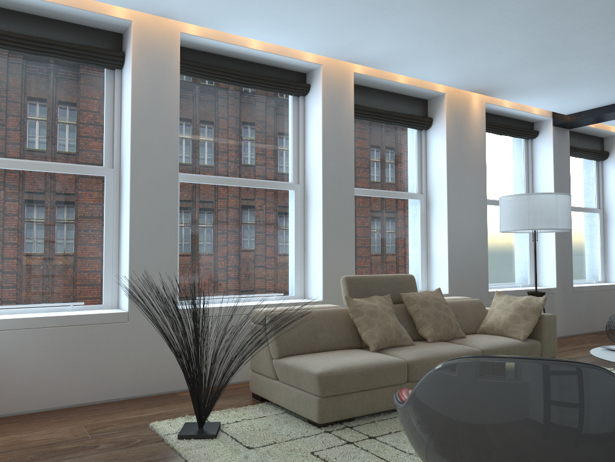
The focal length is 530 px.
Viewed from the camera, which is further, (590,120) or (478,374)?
(590,120)

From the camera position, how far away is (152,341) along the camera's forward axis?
4.27 meters

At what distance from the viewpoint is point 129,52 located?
4340mm

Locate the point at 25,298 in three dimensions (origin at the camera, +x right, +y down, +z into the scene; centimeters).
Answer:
(-217, 52, 409)

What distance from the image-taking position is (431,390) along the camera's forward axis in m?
1.58

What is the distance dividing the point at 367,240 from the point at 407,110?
5.38 feet

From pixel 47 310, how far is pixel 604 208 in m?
8.13

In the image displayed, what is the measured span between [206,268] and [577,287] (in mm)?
5414

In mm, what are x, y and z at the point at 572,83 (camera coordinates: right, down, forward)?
(2913, -1620, 5851)

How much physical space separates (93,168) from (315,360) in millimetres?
2412

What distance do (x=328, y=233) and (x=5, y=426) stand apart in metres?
3.07

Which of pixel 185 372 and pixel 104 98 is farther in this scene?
pixel 104 98

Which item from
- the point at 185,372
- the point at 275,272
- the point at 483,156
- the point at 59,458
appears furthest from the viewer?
the point at 483,156

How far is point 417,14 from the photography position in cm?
418

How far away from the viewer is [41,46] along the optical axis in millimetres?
4128

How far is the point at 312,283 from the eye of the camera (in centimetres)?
534

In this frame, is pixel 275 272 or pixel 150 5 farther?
pixel 275 272

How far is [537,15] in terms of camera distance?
4.20 m

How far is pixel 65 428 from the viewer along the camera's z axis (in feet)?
11.3

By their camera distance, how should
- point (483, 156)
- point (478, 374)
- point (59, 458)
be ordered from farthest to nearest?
point (483, 156) > point (59, 458) > point (478, 374)

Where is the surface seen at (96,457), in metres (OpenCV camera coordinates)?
(-1.17, 1.25, 2.95)

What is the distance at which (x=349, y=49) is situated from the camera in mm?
4870

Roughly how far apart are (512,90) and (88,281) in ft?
16.2
